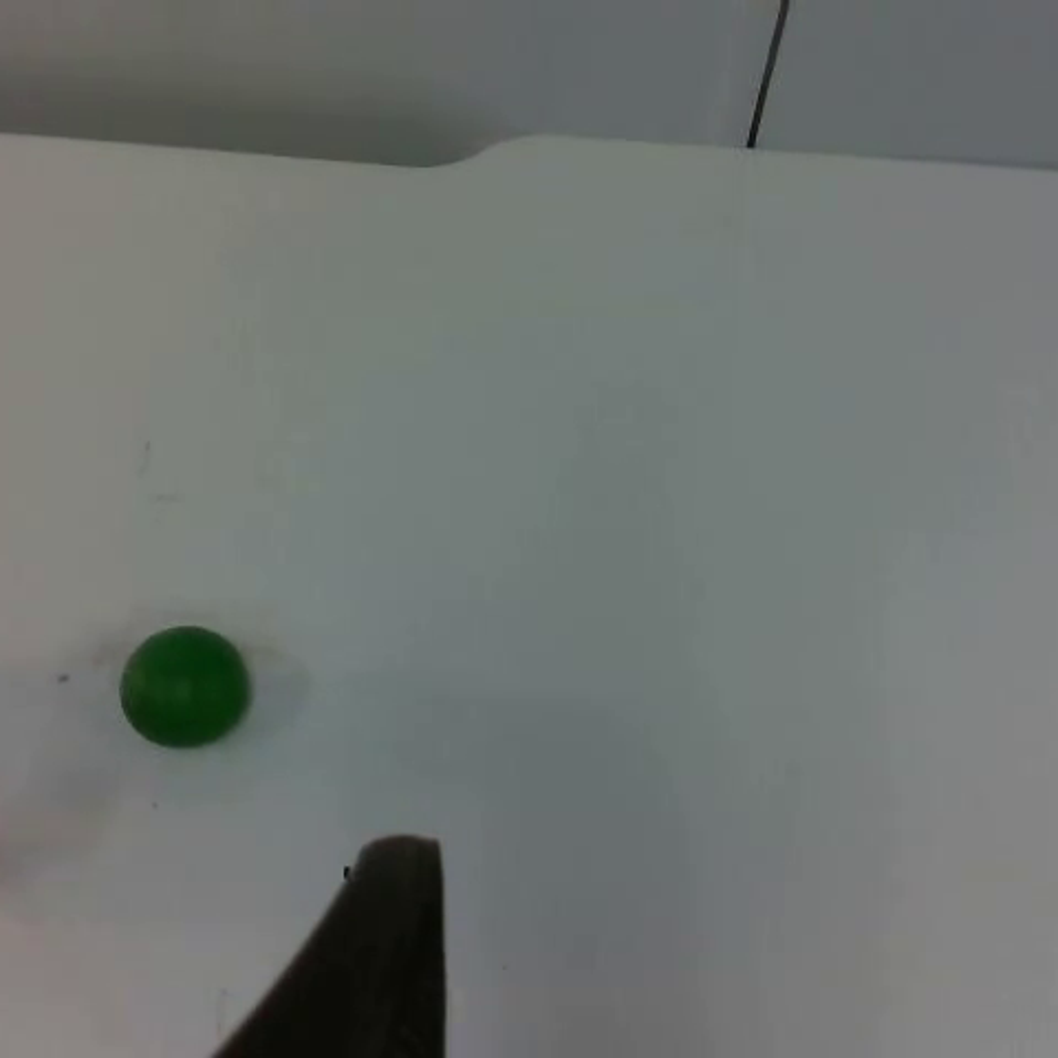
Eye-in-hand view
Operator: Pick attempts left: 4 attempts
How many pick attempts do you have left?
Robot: I have 4 attempts left.
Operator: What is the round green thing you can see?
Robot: A small green ball
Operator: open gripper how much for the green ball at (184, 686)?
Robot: 0.045m
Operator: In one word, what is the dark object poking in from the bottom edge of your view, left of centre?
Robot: Gripper
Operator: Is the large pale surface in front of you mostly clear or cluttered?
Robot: Mostly clear
